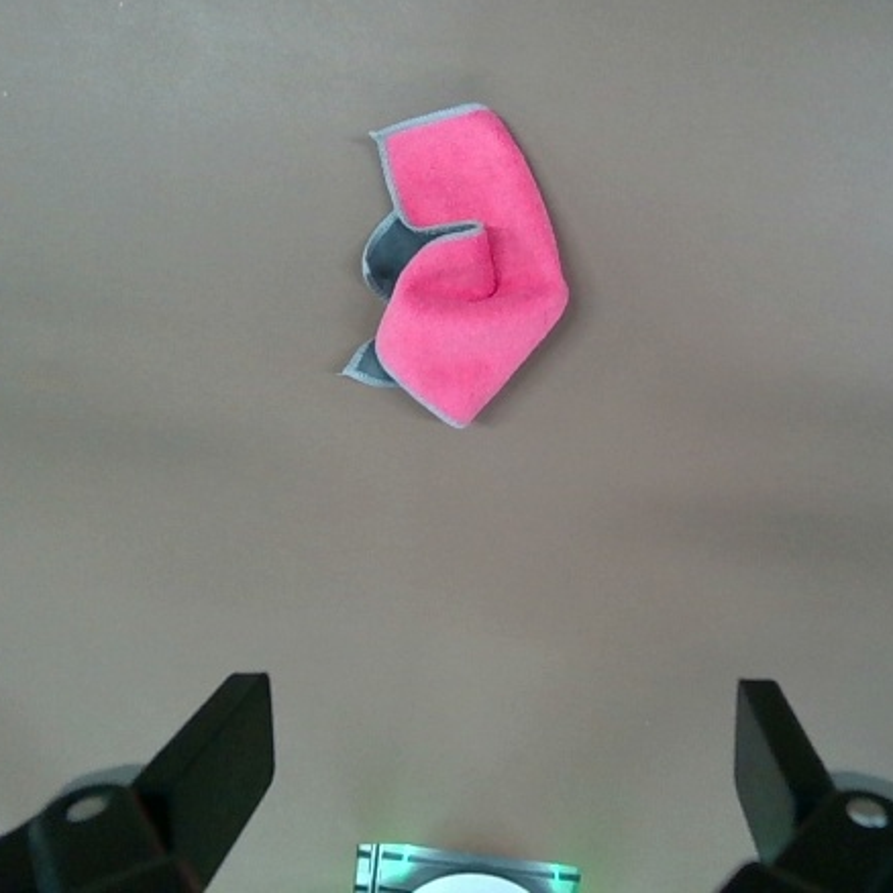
In the plane normal to the approach direction, the tool must move to align with the towel seen at (461, 259) by five centimetres left and eleven centimetres up.
From the lens, the towel seen at (461, 259) is about fifty-three centimetres away.
